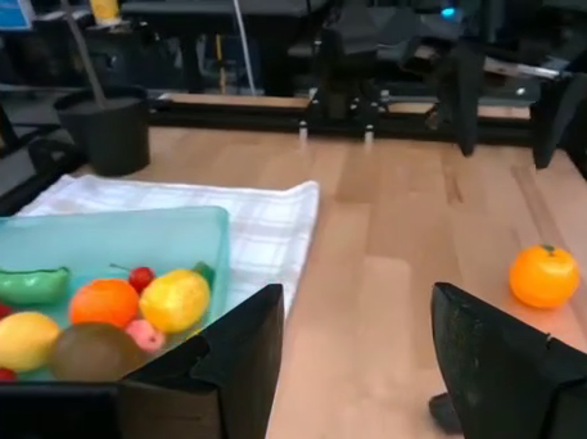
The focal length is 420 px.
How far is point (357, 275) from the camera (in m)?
0.409
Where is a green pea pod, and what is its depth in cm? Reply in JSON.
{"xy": [17, 288], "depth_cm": 35.6}
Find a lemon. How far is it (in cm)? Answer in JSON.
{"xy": [17, 344], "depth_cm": 29.5}
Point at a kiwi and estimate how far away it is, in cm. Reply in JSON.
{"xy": [96, 354], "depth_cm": 27.6}
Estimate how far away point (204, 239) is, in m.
0.393
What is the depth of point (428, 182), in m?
0.556
